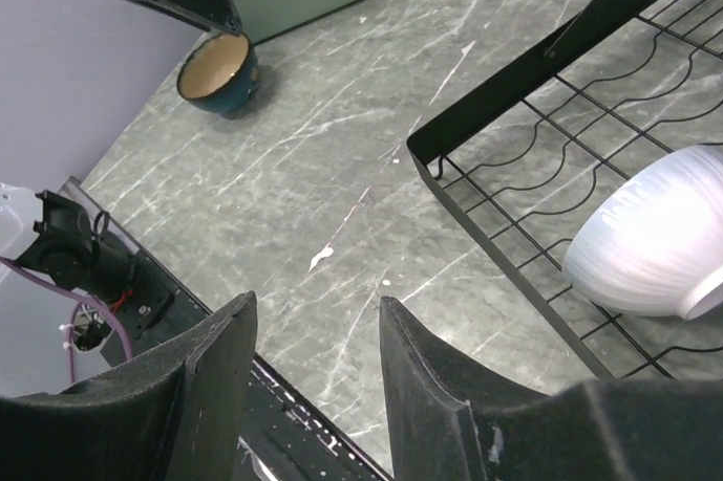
Relative to the end effector, the bowl at (666, 254) falls on the right.
The forward offset of the bowl at (666, 254) from the gripper's fingertips along the tool axis is 3.1 inches.
